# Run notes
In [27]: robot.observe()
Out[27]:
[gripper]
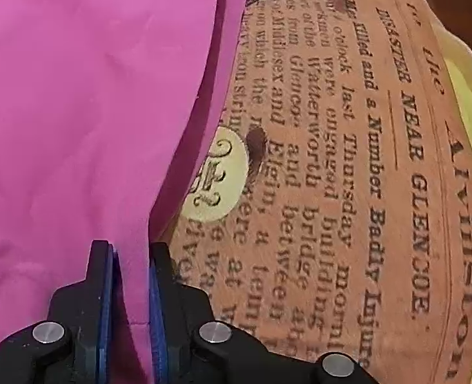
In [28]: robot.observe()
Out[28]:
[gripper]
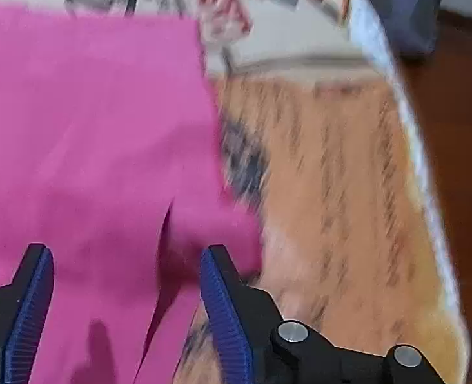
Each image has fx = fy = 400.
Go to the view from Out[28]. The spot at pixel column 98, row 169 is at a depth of 0.193 meters.
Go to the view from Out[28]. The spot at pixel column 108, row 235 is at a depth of 0.169 meters.
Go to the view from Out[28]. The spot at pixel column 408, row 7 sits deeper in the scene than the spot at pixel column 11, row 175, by 0.946 meters.
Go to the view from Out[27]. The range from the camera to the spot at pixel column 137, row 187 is 0.122 meters.
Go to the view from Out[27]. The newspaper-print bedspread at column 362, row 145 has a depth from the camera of 0.169 meters.
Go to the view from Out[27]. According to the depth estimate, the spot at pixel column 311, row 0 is 0.217 meters from the camera.
